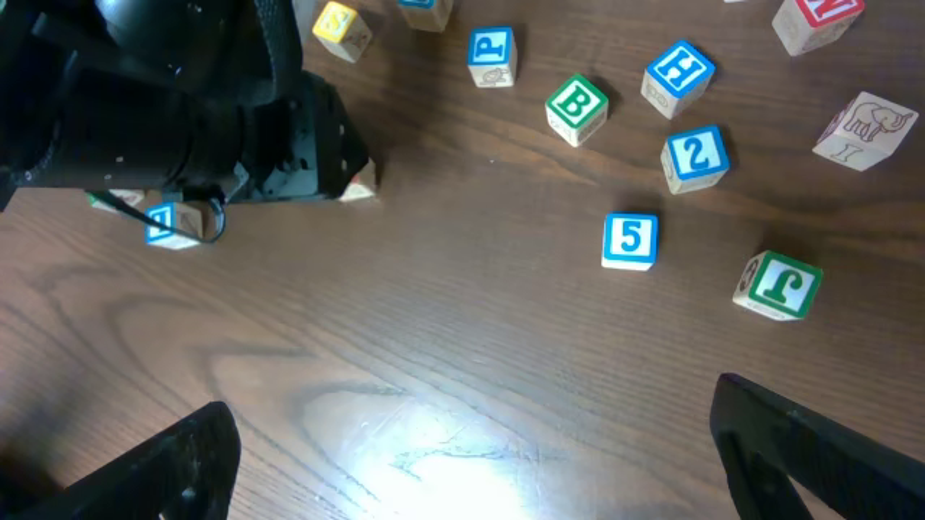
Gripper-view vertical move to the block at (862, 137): up
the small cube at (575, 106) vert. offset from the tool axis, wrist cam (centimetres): 3.4 up
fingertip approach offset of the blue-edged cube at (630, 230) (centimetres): 19.2
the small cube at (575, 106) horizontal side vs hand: right
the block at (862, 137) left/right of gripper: right
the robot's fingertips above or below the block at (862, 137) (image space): below
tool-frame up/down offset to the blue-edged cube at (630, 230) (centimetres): 3.1 down
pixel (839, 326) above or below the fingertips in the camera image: above
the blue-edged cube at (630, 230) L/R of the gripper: right
